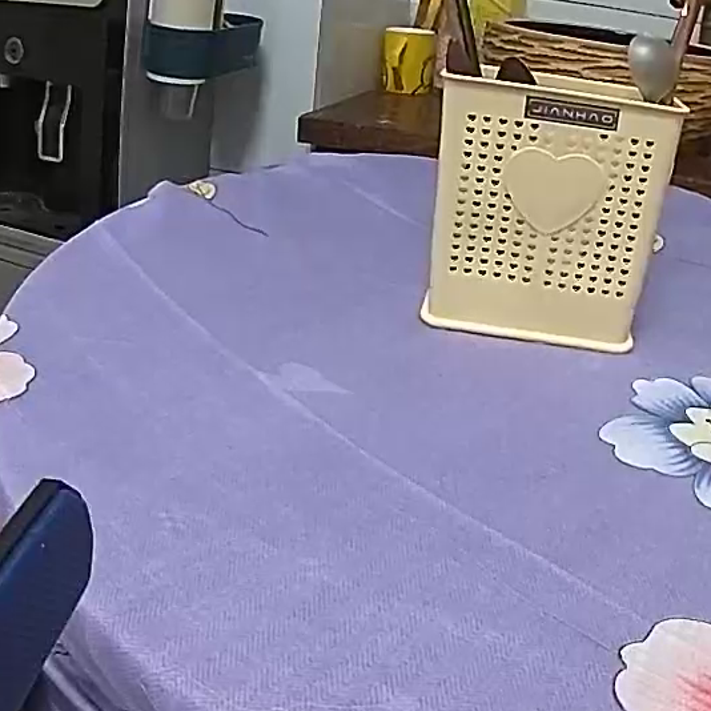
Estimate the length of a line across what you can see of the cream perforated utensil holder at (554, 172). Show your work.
Actual size ≈ 13.1 cm
Edge pixels: (437, 191), (657, 224)
Size in the image = √((657 - 437)² + (224 - 191)²) = 222 px
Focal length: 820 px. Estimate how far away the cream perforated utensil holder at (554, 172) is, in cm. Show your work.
Distance = focal length · actual size / size in the image = 820 · 13.1 / 222 = 48.4 cm
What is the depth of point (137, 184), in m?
1.04
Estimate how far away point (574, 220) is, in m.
0.47
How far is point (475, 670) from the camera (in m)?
0.25
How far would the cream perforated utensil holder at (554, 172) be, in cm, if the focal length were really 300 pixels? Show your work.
Distance = focal length · actual size / size in the image = 300 · 13.1 / 222 = 17.7 cm
